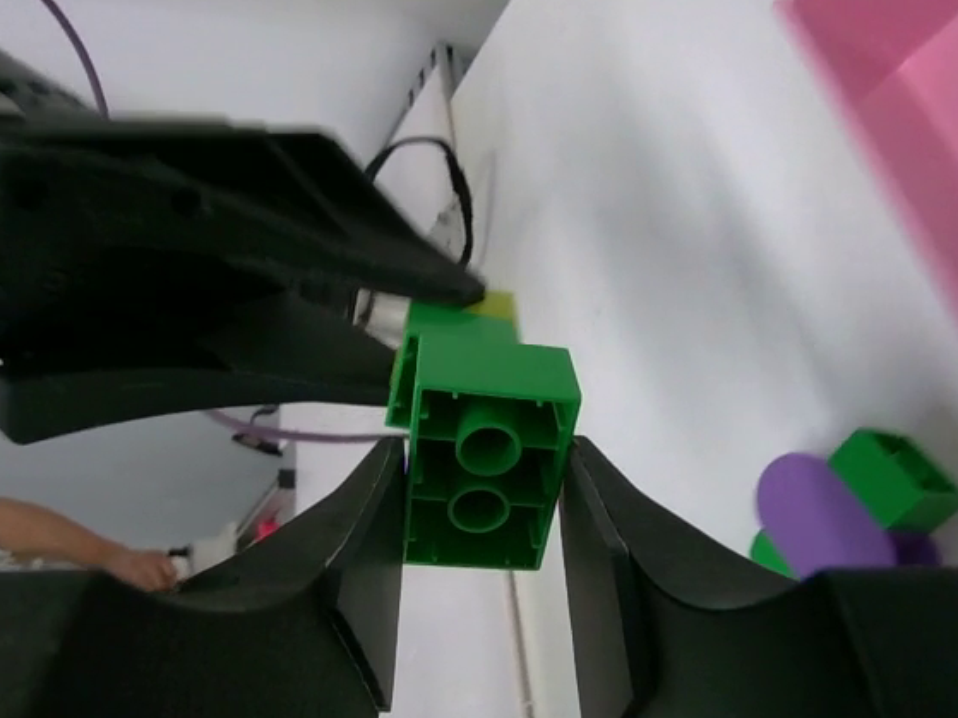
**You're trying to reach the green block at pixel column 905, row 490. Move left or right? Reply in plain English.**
Measured against the claw, the green block at pixel column 905, row 490 lies right.

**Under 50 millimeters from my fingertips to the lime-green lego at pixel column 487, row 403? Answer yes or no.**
Yes.

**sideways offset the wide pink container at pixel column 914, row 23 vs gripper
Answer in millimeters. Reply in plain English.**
The horizontal offset in the image from the tool tip to the wide pink container at pixel column 914, row 23 is 167 millimeters to the right.

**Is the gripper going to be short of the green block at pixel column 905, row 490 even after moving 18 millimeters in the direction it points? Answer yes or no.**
Yes.

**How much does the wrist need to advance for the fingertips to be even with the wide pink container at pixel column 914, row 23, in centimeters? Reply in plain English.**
In the pointing direction, the distance still to close between the jaws and the wide pink container at pixel column 914, row 23 is 18.5 centimeters.

